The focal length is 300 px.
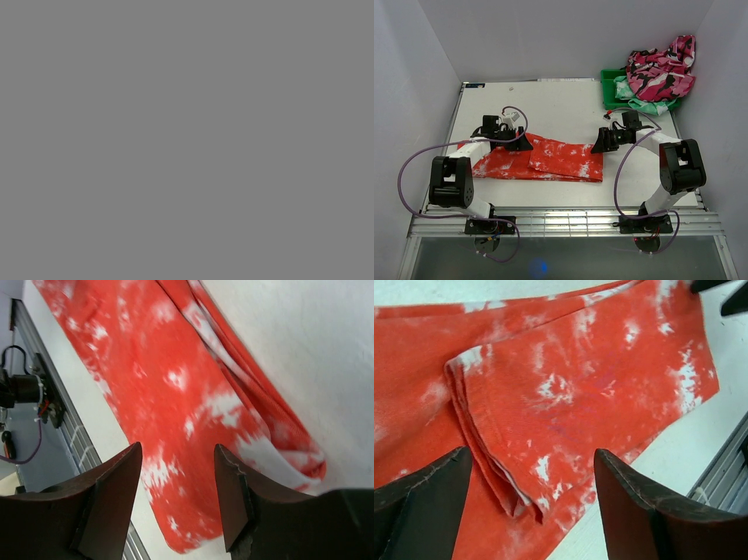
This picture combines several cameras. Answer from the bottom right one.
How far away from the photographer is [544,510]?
9.93 inches

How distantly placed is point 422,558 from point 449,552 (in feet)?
0.10

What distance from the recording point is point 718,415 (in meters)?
0.47

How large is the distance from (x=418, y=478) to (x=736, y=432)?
0.51 m

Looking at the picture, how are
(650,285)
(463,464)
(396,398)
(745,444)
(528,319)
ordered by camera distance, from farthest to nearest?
(745,444)
(650,285)
(528,319)
(396,398)
(463,464)

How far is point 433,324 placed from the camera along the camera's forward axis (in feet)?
0.71

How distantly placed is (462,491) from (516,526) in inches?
5.31

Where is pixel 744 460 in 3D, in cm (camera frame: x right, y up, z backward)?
(30.2, -6.7, -51.4)

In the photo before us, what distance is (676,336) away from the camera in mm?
379

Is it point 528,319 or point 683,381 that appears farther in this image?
point 683,381

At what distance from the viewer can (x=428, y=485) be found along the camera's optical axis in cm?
9.6

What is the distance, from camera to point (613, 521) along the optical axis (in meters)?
0.11

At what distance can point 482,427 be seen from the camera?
0.23 meters

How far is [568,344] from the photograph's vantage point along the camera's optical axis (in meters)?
0.28

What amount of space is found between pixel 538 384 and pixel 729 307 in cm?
19.8

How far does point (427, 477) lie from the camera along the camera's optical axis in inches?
3.90

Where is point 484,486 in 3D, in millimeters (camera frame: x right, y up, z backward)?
(-62, -54, -243)

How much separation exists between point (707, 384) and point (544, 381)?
0.810 ft

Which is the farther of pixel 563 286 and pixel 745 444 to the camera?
pixel 745 444

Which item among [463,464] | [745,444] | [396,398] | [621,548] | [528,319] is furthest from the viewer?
[745,444]

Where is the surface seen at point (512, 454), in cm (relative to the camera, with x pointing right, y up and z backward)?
(-4.0, -2.8, -24.8)

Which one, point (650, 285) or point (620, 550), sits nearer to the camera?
point (620, 550)
